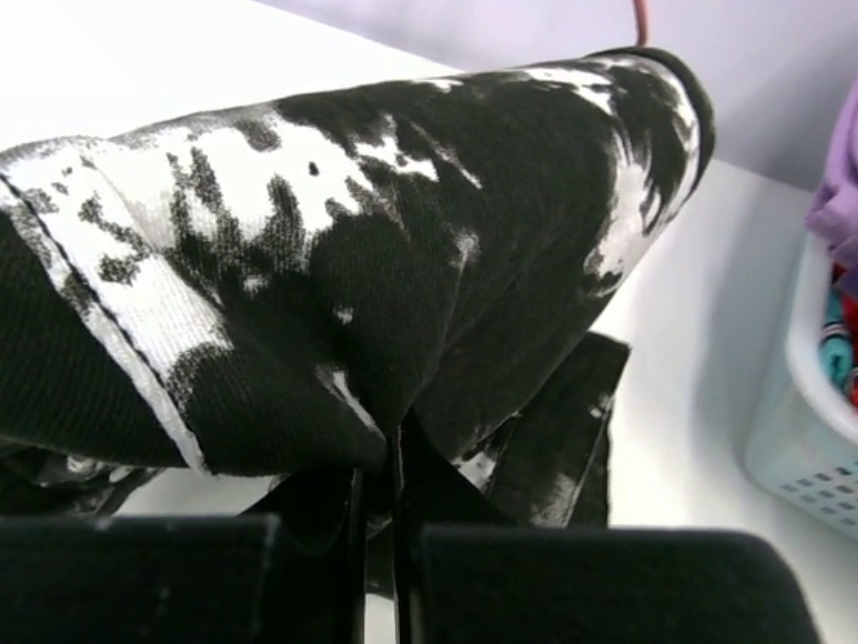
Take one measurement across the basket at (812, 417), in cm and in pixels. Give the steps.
Real span ≈ 15.1 cm
Edge pixels: (809, 234), (809, 514)
Apparent span = 514 - 234 = 280 px
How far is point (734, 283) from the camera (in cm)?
44.1
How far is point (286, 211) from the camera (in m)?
0.102
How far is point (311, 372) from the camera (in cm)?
10.3
